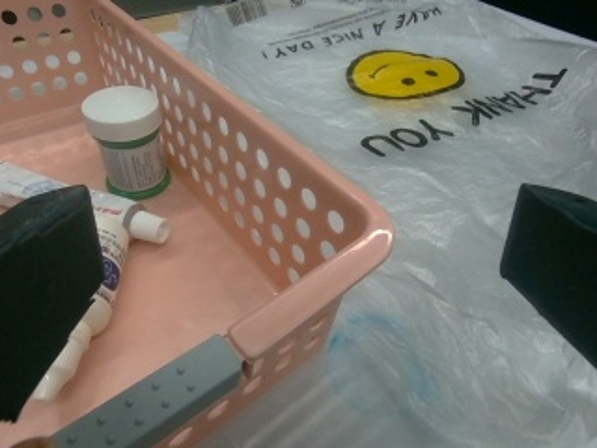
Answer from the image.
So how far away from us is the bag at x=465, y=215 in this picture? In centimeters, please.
26 centimeters, roughly.
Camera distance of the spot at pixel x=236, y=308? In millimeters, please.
Its depth is about 196 millimeters.
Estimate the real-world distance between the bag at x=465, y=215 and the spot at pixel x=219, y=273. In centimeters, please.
That's roughly 16 centimeters.
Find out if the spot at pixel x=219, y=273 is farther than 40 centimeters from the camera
No.
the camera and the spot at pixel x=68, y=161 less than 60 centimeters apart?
Yes.
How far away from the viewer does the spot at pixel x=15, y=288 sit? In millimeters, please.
60 millimeters from the camera.
